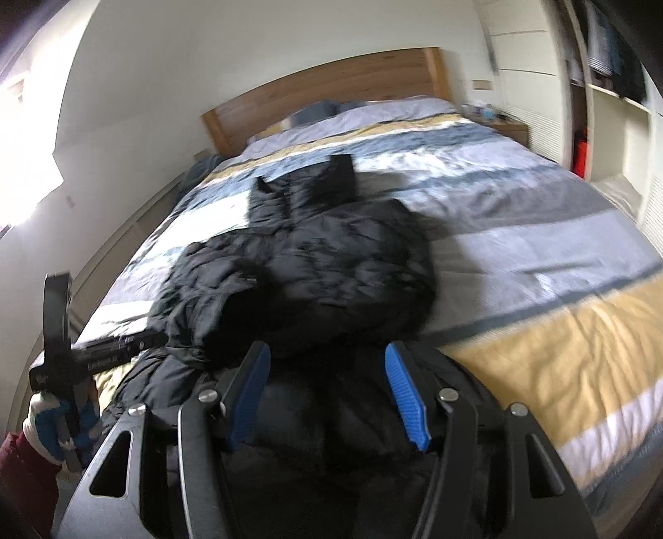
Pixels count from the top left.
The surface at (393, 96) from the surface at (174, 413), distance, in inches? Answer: 77.6 inches
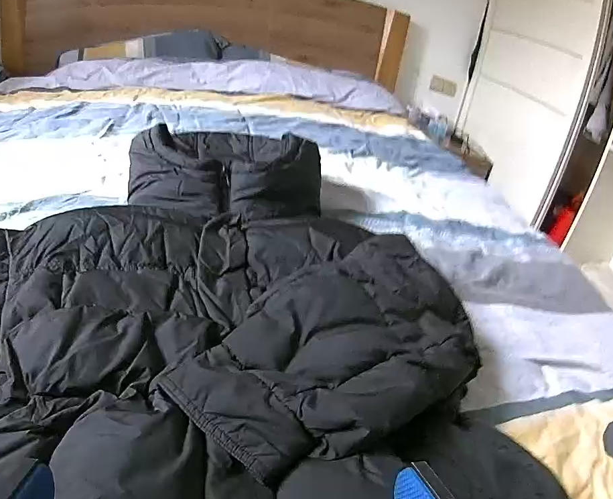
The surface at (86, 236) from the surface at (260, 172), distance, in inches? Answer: 10.3 inches
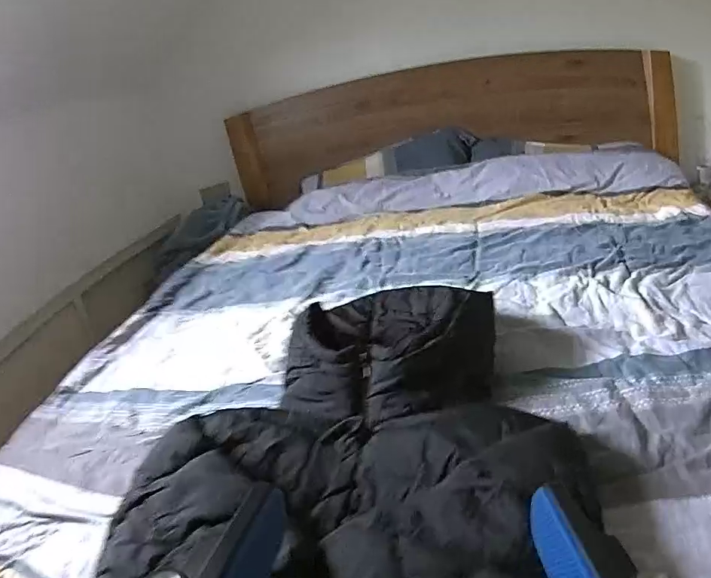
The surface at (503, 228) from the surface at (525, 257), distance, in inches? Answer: 8.9 inches
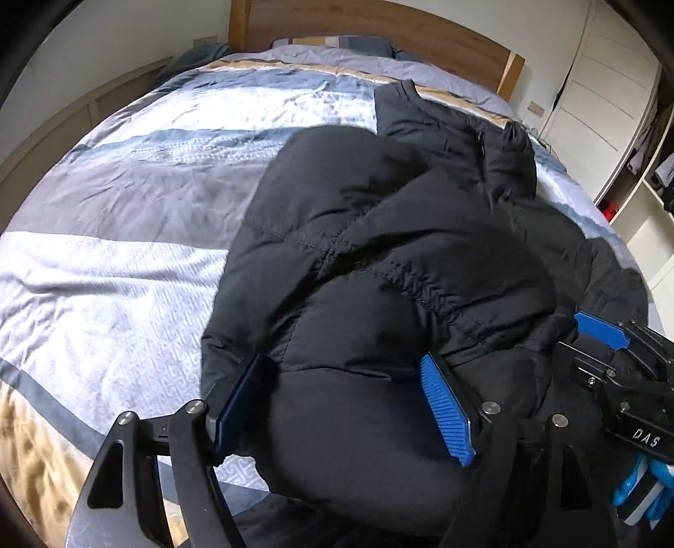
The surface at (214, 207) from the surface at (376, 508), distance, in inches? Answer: 10.2 inches
